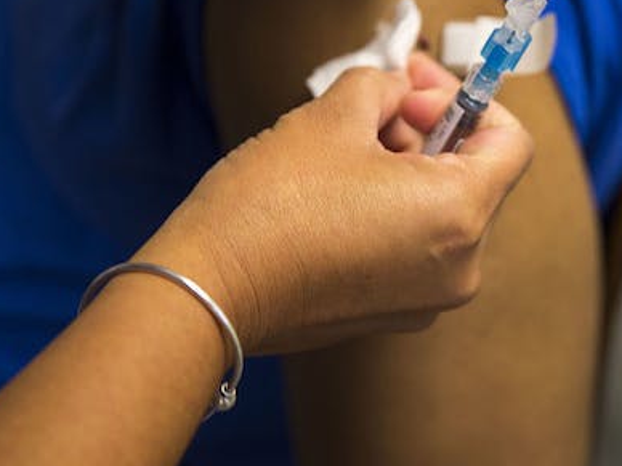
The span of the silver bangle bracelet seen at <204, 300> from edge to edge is 5.6cm.
